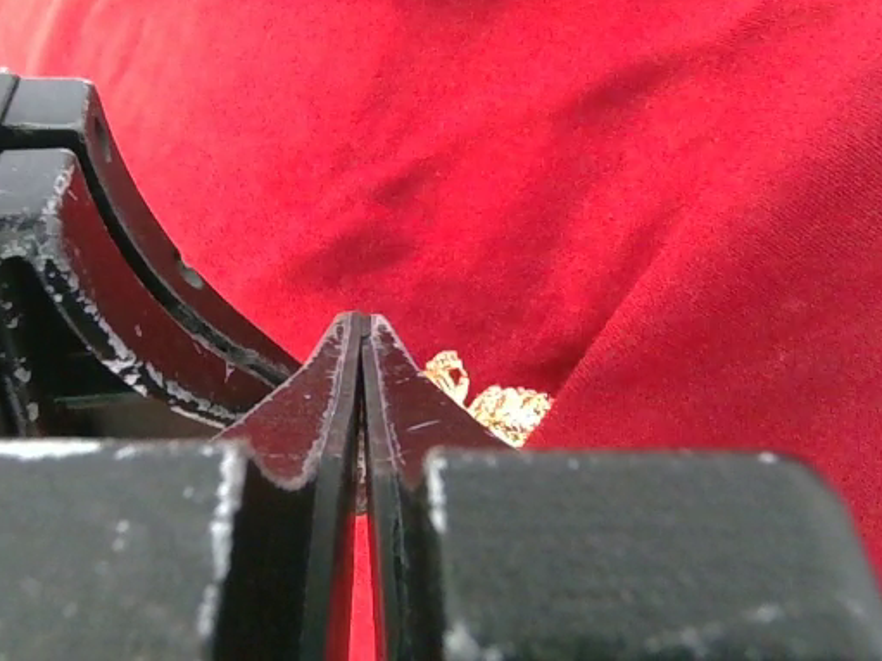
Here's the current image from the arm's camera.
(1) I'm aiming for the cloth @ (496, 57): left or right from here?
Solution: That's right.
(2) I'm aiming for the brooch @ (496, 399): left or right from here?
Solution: That's right.
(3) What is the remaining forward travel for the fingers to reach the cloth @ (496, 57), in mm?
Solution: The cloth @ (496, 57): 76 mm.
